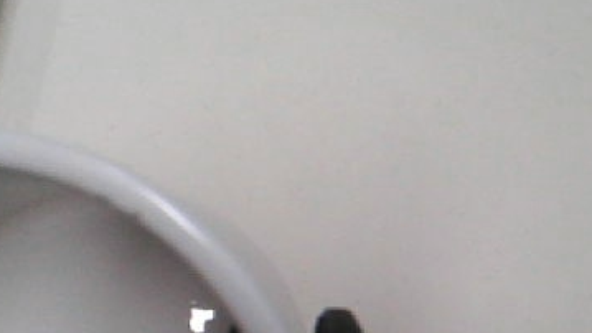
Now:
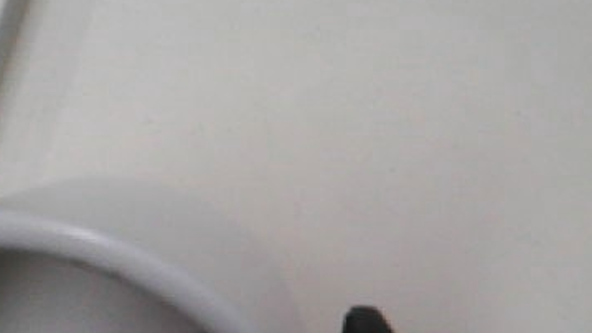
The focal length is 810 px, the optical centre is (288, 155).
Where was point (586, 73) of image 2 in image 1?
[493, 63]
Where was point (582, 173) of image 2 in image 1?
[494, 151]
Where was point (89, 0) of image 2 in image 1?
[47, 15]
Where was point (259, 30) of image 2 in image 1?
[202, 36]
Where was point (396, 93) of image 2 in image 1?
[327, 87]
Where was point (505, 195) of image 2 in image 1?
[427, 173]
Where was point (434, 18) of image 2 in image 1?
[357, 20]
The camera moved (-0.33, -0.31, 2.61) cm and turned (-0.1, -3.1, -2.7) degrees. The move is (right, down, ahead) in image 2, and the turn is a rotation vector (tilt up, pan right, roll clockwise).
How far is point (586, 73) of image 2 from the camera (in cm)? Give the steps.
Match in image 1: (493, 63)
Lens distortion: small
With the camera's turn undone = (493, 63) rotated by (0.1, 3.1, 2.7) degrees = (545, 71)
Disparity in x = 545 − 586 = -41 px
Pixels from centre = 545 − 288 = 257 px
Depth = (focal length × move right − pixels from centre × move ahead) / disparity = (810 × (-0.33) − 257 × 2.61) / (-41) = (-267.3 − 670.77) / (-41) = -938.07 / (-41) = 22.9 cm
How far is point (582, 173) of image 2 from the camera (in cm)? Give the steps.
Match in image 1: (494, 151)
Lens distortion: small
With the camera's turn undone = (494, 151) rotated by (0.1, 3.1, 2.7) degrees = (541, 160)
Disparity in x = 541 − 582 = -41 px
Pixels from centre = 541 − 288 = 253 px
Depth = (focal length × move right − pixels from centre × move ahead) / disparity = (810 × (-0.33) − 253 × 2.61) / (-41) = (-267.3 − 660.33) / (-41) = -927.63 / (-41) = 22.6 cm
